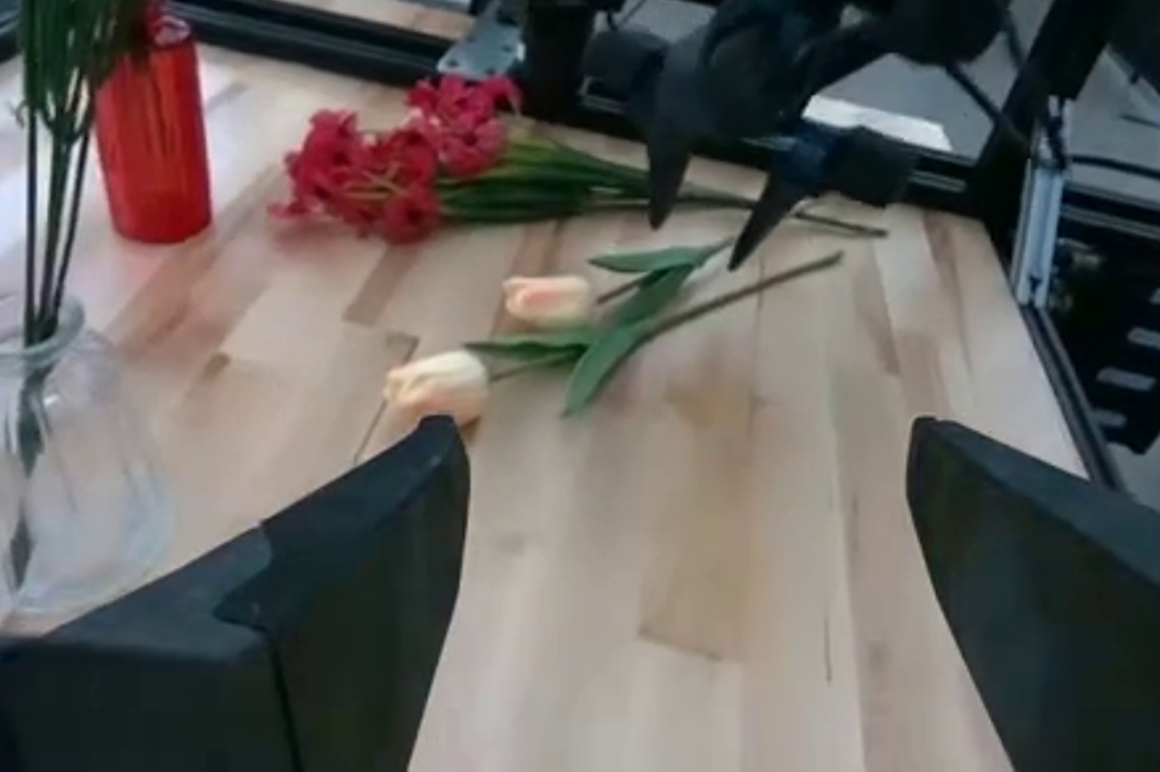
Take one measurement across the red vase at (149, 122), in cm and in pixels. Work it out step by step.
Real span ≈ 10.5 cm
Edges: (142, 44), (161, 242)
Span in pixels = √((161 - 142)² + (242 - 44)²) = 199 px
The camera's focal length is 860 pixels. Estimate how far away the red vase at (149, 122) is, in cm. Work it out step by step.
Depth = focal length · real span / span in pixels = 860 · 10.5 / 199 = 45.4 cm
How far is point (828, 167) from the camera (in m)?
0.43
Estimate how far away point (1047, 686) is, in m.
0.08
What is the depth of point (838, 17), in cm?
41.8
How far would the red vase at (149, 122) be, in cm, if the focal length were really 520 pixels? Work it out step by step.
Depth = focal length · real span / span in pixels = 520 · 10.5 / 199 = 27.4 cm
